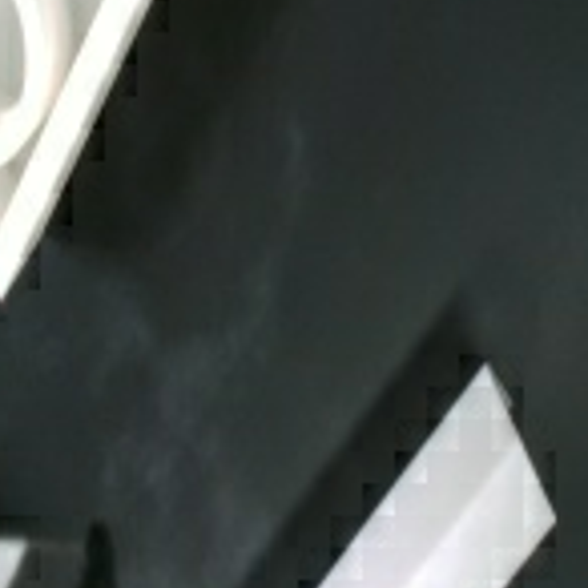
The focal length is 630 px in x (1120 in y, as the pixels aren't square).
<question>Would you say point (279, 565) sits under 51 cm away from the camera? Return a boolean.</question>
<answer>true</answer>
<question>Distance of point (368, 70) from the lens in centimeters? No need to be exact.</question>
<answer>~19 cm</answer>
<question>Where along the depth axis is point (159, 94), counting from the camera in centimeters? No need to be exact.</question>
<answer>~19 cm</answer>
<question>Between point (525, 380) and point (368, 70), how far is it in centimeters? No need to be exact.</question>
<answer>~8 cm</answer>
<question>So how far is point (279, 565) from point (219, 267) in centimeters? No need to be exact.</question>
<answer>~6 cm</answer>
